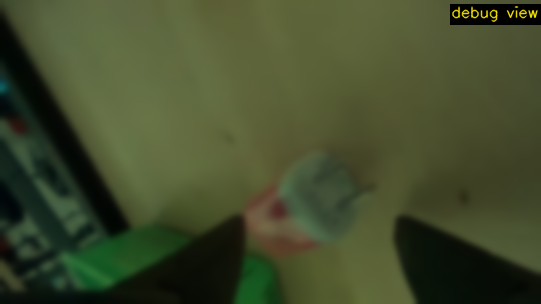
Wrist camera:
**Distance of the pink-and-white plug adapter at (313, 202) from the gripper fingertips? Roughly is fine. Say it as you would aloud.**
One centimetre.

